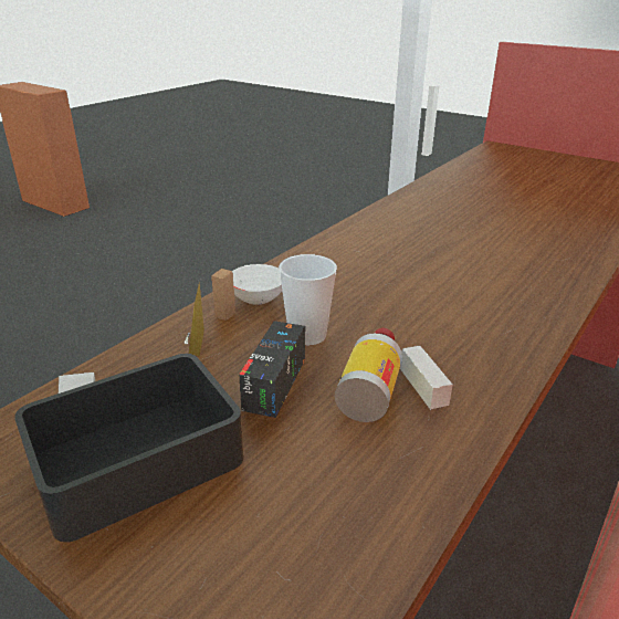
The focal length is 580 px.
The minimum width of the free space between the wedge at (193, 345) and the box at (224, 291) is 3.6 cm.
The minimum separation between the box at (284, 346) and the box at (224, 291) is 12.1 cm.
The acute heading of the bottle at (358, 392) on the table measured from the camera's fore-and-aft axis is 17°.
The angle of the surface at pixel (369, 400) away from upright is 0°.
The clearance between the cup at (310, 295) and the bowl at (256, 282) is 5.5 cm.
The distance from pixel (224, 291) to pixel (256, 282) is 11.4 cm.
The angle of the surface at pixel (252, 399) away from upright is 0°.
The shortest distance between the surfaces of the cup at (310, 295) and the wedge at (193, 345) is 11.9 cm.
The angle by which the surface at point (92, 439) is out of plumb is 88°.
